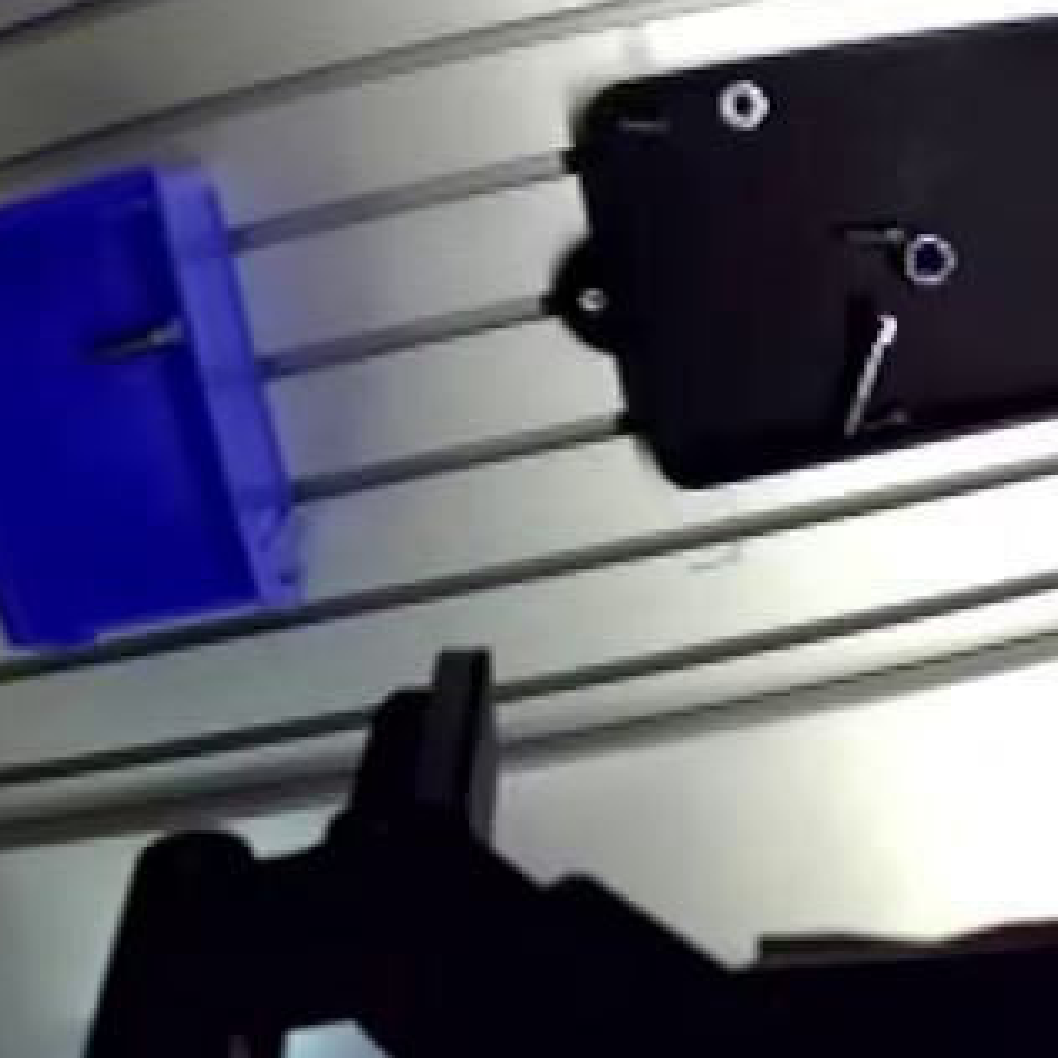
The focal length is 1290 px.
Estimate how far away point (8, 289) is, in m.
0.455
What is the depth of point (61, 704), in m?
0.520
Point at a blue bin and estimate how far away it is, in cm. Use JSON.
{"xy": [75, 503], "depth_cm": 48.5}
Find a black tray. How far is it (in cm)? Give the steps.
Pixel: (1032, 199)
Edge pixels: (824, 50), (899, 448)
Span in pixels = sqrt((899 - 824)^2 + (448 - 50)^2) = 405 px
Actual span: about 15.1 cm
Distance = focal length * actual span / span in pixels = 1290 * 15.1 / 405 = 48.1 cm
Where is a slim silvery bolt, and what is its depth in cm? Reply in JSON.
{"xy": [875, 366], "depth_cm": 46.2}
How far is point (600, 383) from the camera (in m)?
0.478
